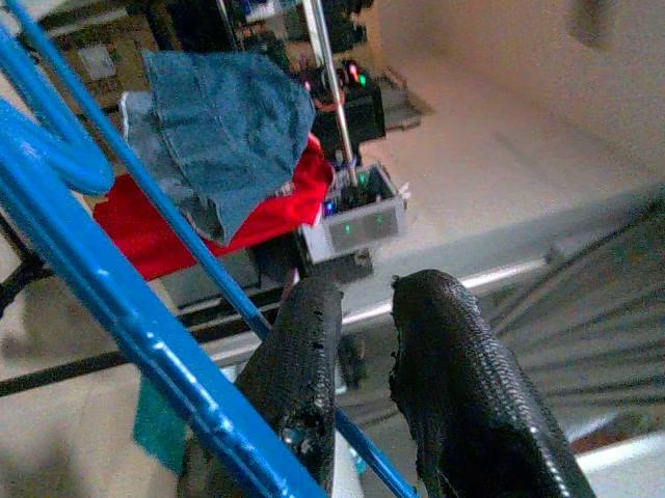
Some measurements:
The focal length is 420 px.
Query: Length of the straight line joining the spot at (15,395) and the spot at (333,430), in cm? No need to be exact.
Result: About 112 centimetres
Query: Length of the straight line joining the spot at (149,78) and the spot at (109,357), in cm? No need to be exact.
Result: About 58 centimetres
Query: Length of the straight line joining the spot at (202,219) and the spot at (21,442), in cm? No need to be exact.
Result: About 62 centimetres
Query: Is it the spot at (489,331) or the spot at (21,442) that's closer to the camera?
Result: The spot at (489,331)
